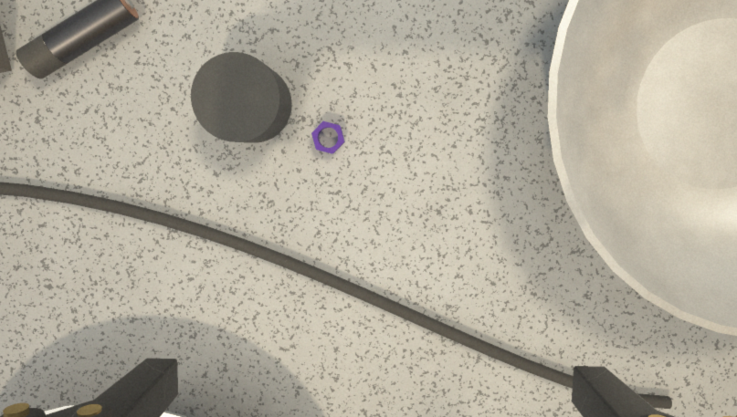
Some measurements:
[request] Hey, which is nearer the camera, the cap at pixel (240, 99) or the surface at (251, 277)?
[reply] the cap at pixel (240, 99)
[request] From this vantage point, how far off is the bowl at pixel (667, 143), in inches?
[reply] Depth: 9.1 in.
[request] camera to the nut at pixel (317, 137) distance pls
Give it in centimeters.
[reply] Around 23.1 cm.
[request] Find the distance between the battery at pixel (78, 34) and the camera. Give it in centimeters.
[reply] 22.1 cm from the camera.
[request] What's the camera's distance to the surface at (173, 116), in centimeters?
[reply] 23.8 cm.
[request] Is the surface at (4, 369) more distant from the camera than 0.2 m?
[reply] yes
